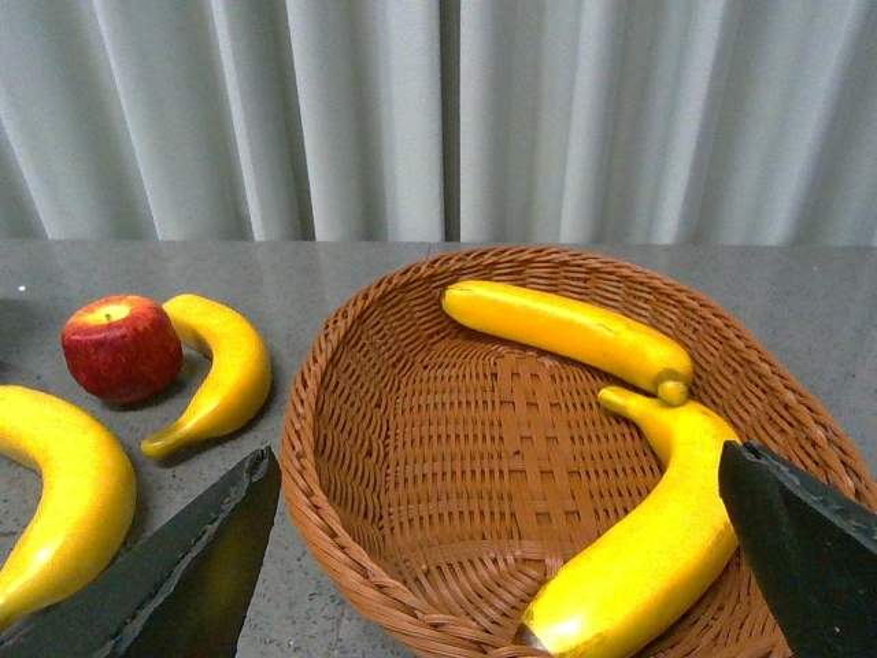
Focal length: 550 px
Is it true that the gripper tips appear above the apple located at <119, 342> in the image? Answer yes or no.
no

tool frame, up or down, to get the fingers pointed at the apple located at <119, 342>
down

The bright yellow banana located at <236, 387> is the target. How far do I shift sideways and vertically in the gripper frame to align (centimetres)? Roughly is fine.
left 14 centimeters / down 13 centimeters

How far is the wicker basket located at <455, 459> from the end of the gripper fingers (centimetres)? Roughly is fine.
22 centimeters

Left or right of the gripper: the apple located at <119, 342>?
left

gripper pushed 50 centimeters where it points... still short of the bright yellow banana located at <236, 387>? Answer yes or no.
no

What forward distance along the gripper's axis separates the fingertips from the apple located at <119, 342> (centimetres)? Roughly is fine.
22 centimeters

